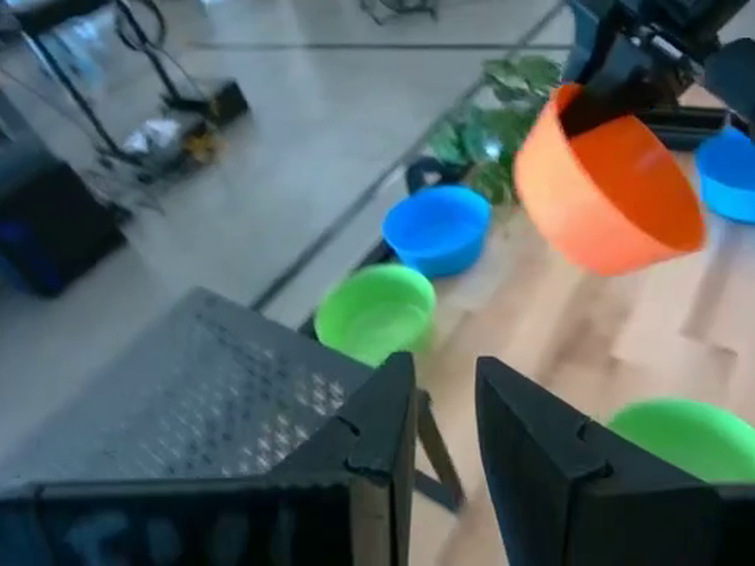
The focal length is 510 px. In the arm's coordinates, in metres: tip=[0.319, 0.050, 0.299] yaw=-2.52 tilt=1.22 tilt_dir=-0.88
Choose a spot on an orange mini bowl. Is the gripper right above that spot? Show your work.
Orange mini bowl: pixel (615, 222)
Going straight down, the gripper lands: below the picture
Offset right in the picture ≈ 0.084 m
Offset up in the picture ≈ 0.143 m
Picture right, in the arm's axes = (cos(yaw), sin(yaw)) = (cos(-2.52), sin(-2.52)) = (-0.813, -0.582)
Picture up, in the arm's axes = (-sin(yaw), cos(yaw)) = (0.582, -0.813)
Move = offset right × picture right + offset up × picture up = 0.084 × (-0.813, -0.582) + 0.143 × (0.582, -0.813) = (0.015, -0.165) m
New position = tip + move = (0.319, 0.050) + (0.015, -0.165) = (0.334, -0.115) m
Length of the move = √(0.015² + (-0.165)²) = 0.166 m
Lined up (within 0.02 m)? 0.166 ≥ 0.02, so no
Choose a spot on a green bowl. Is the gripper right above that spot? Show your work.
Green bowl: pixel (375, 313)
Going straight down, the gripper lands: below the picture
Offset right in the picture ≈ -0.095 m
Offset up in the picture ≈ 0.326 m
Picture right, in the arm's axes = (cos(yaw), sin(yaw)) = (cos(-2.52), sin(-2.52)) = (-0.813, -0.582)
Picture up, in the arm's axes = (-sin(yaw), cos(yaw)) = (0.582, -0.813)
Move = offset right × picture right + offset up × picture up = -0.095 × (-0.813, -0.582) + 0.326 × (0.582, -0.813) = (0.267, -0.210) m
New position = tip + move = (0.319, 0.050) + (0.267, -0.210) = (0.586, -0.160) m
Length of the move = √(0.267² + (-0.210)²) = 0.340 m
Lined up (within 0.02 m)? 0.340 ≥ 0.02, so no
